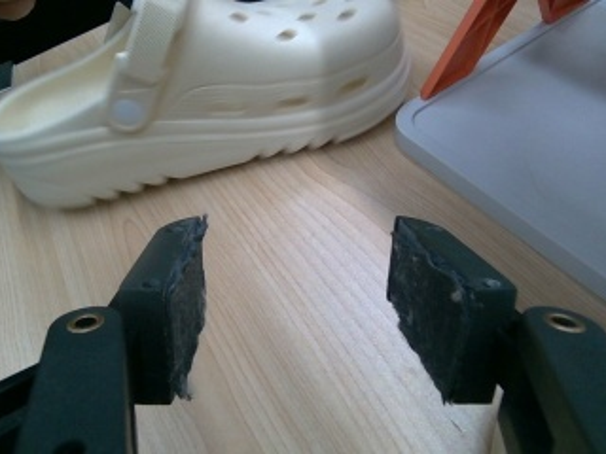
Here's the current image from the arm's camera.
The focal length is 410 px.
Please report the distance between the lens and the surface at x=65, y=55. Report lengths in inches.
14.6
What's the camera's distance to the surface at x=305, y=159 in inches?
10.2
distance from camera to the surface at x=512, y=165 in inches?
9.0
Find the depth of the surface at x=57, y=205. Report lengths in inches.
9.8
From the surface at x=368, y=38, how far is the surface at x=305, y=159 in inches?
3.0
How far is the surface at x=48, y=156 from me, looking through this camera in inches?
8.7
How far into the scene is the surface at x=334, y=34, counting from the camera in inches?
8.6
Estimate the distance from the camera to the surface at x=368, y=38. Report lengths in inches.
8.7
